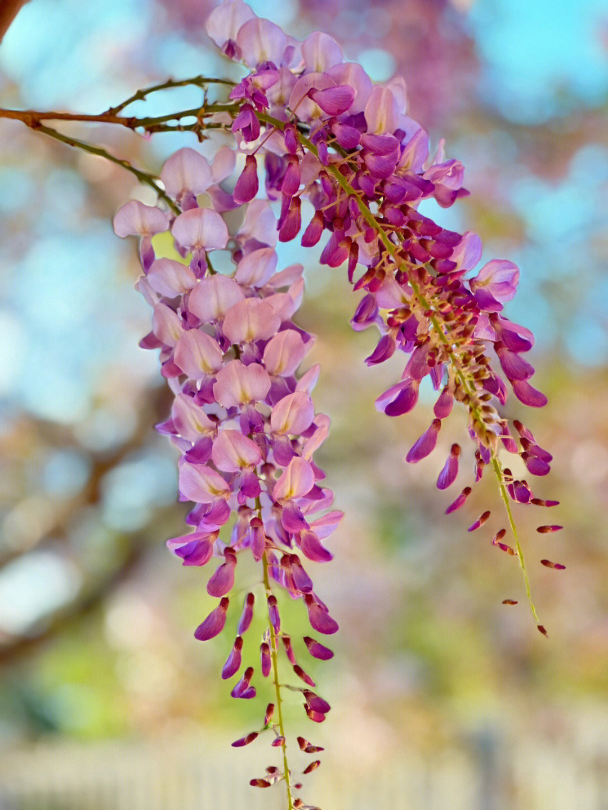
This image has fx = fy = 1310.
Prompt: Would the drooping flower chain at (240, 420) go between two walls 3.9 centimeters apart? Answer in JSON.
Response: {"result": false}

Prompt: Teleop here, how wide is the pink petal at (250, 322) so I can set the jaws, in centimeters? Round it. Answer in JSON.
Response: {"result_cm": 2}

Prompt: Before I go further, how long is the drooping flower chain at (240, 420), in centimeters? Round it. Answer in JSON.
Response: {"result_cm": 22}

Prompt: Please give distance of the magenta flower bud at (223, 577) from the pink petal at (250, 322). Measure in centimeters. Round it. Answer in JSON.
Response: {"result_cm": 9}

